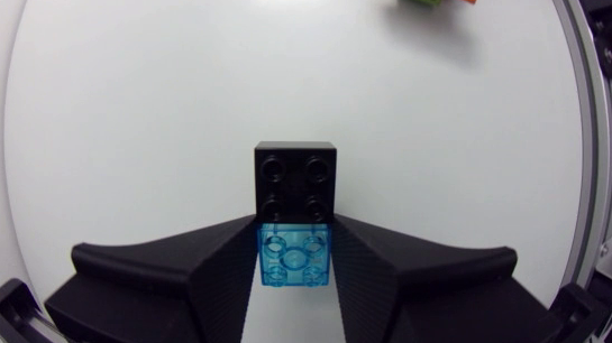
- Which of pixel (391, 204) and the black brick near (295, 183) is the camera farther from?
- pixel (391, 204)
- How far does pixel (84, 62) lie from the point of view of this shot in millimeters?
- about 171 mm
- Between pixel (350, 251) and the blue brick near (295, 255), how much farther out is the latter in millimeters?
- about 31 mm
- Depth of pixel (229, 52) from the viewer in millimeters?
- about 157 mm
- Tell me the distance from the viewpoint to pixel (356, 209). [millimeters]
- about 161 mm
